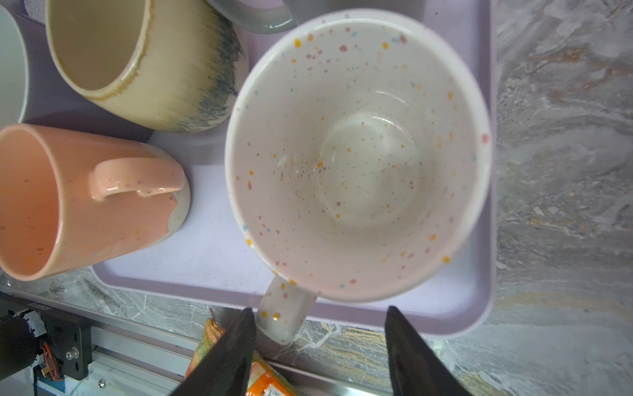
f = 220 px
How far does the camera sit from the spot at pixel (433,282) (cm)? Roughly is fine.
~15cm

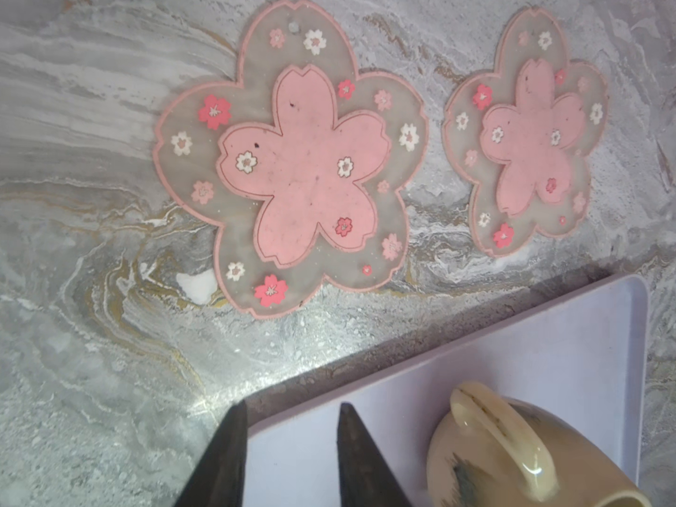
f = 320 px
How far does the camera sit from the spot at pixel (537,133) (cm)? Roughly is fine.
~25cm

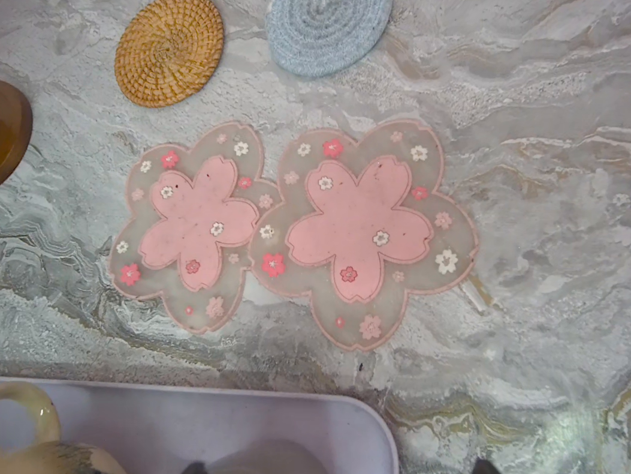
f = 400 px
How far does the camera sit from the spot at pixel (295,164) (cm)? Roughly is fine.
~31cm

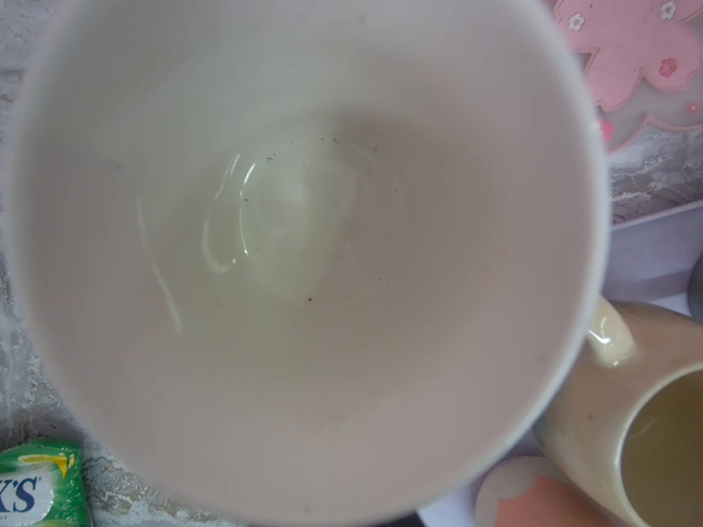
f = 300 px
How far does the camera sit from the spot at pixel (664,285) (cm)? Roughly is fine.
~22cm

